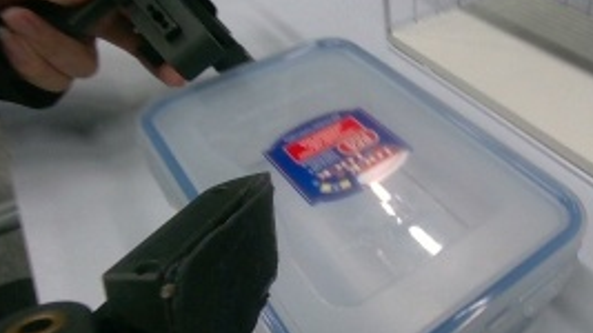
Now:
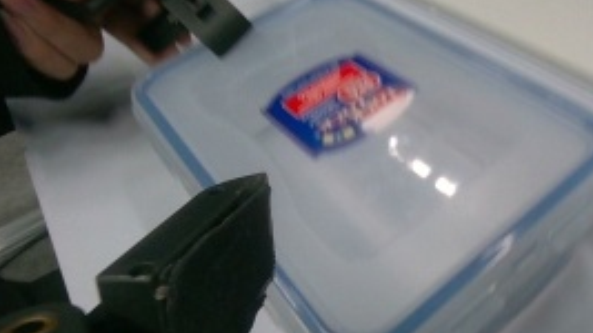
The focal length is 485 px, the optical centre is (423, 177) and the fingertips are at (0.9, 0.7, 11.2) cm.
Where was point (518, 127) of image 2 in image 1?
[501, 195]
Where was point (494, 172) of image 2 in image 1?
[476, 235]
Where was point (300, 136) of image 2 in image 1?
[299, 182]
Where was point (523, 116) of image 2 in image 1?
[506, 185]
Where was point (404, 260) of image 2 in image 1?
[388, 311]
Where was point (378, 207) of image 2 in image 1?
[367, 259]
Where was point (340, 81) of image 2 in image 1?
[341, 133]
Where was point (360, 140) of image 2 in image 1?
[356, 192]
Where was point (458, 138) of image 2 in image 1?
[446, 201]
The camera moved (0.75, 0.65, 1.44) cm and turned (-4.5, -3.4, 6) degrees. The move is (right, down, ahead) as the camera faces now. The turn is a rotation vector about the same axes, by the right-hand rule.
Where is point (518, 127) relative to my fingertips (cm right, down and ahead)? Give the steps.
Match in image 1: (501, 195)
Lens distortion: small
With the camera's turn undone = (501, 195) rotated by (4.5, 3.4, -6) degrees = (530, 147)
Shift in y = 147 − 127 = 20 px
Pixels from centre = 147 − 177 = -30 px
Depth = (focal length × move down − pixels from centre × move ahead) ÷ shift = (485 × 0.65 − (-30) × 1.44) ÷ 20 = (315.25 − (-43.2)) ÷ 20 = 358.45 ÷ 20 = 17.9 cm
Right of the camera = (x − centre x) × depth ÷ focal length = (518 − 423) × 17.9 ÷ 485 = 3.5 cm
Down from the camera = (y − centre y) × depth ÷ focal length = (127 − 177) × 17.9 ÷ 485 = -1.8 cm
Offset = (right, down, depth) − fingertips = (3.5, -1.8, 17.9) − (0.9, 0.7, 11.2) = (2.6, -2.5, 6.7) cm
Would closing now pinch that exact spot? no
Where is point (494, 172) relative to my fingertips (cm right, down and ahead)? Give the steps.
Match in image 1: (476, 235)
Lens distortion: small
With the camera's turn undone = (476, 235) rotated by (4.5, 3.4, -6) degrees = (509, 190)
Shift in y = 190 − 172 = 18 px
Pixels from centre = 190 − 177 = 13 px
Depth = (focal length × move down − pixels from centre × move ahead) ÷ shift = (485 × 0.65 − 13 × 1.44) ÷ 18 = (315.25 − 18.72) ÷ 18 = 296.53 ÷ 18 = 16.5 cm
Right of the camera = (x − centre x) × depth ÷ focal length = (494 − 423) × 16.5 ÷ 485 = 2.4 cm
Down from the camera = (y − centre y) × depth ÷ focal length = (172 − 177) × 16.5 ÷ 485 = -0.2 cm
Offset = (right, down, depth) − fingertips = (2.4, -0.2, 16.5) − (0.9, 0.7, 11.2) = (1.5, -0.9, 5.3) cm
Would closing now pinch that exact spot? no
